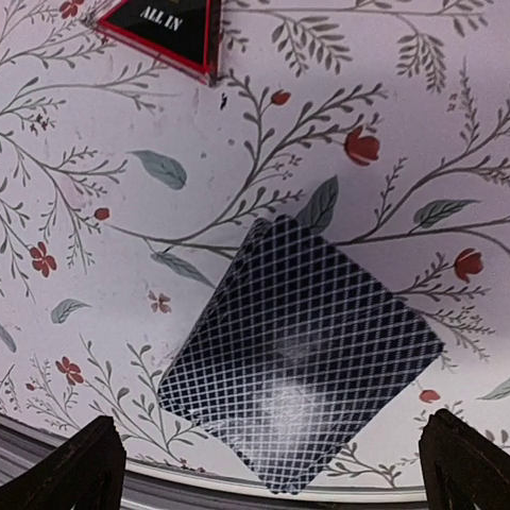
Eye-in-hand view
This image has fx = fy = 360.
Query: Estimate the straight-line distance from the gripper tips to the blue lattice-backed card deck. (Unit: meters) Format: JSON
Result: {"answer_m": 0.029}
